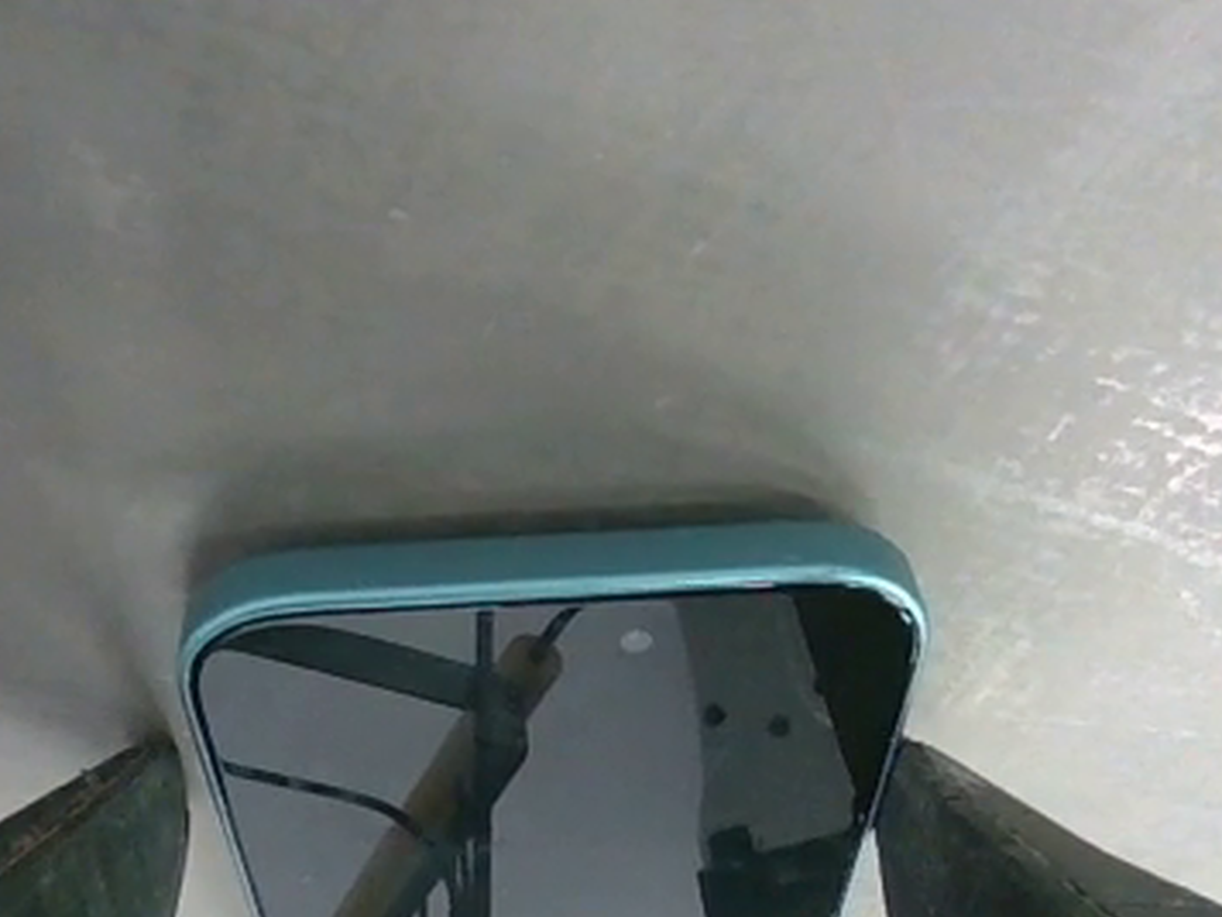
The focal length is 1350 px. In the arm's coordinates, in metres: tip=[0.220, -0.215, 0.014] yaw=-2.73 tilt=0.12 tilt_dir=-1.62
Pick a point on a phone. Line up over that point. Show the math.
Phone: pixel (547, 781)
Where the gripper would land: (524, 782)
Error right in the picture ≈ 0.002 m
Error up in the picture ≈ 0.005 m
Picture right, in the arm's axes = (cos(yaw), sin(yaw)) = (cos(-2.73), sin(-2.73)) = (-0.916, -0.400)
Picture up, in the arm's axes = (-sin(yaw), cos(yaw)) = (0.400, -0.916)
Move = error right * picture right + error up * picture up = 0.002 * (-0.916, -0.400) + 0.005 * (0.400, -0.916) = (0.000, -0.005) m
Target = tip + move = (0.220, -0.215) + (0.000, -0.005) = (0.220, -0.220) m
Distance to move = sqrt(0.000^2 + (-0.005)^2) = 0.005 m
Already lined up (within 0.02 m)? 0.005 < 0.02, so yes
